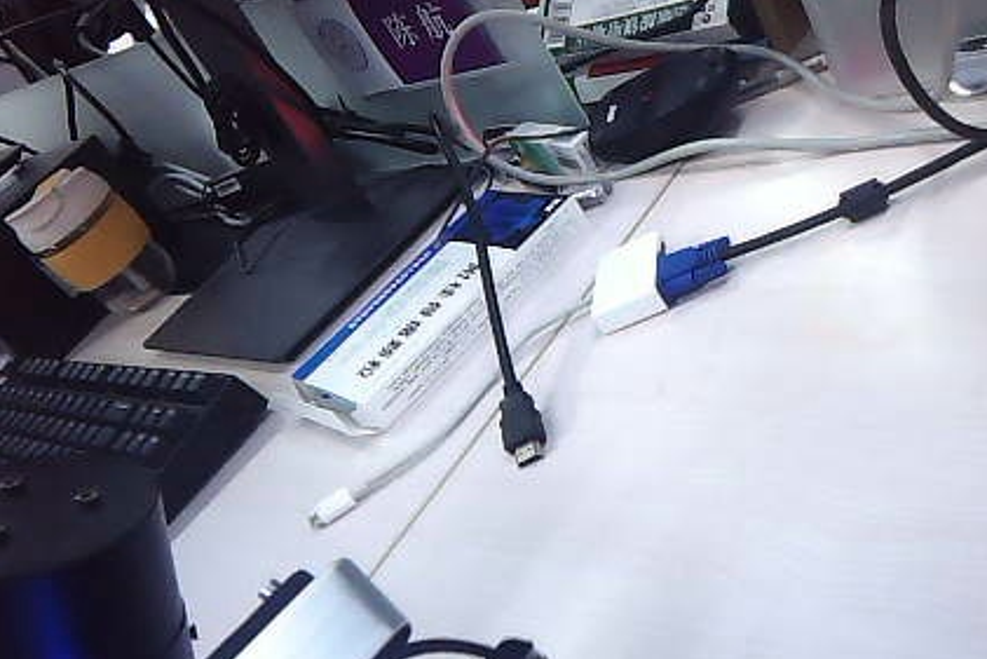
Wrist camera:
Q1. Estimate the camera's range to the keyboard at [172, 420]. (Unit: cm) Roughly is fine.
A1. 65

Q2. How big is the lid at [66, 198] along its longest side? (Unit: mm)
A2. 80

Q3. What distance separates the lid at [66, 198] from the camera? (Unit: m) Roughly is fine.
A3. 0.88

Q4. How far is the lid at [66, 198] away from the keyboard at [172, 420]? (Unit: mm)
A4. 350

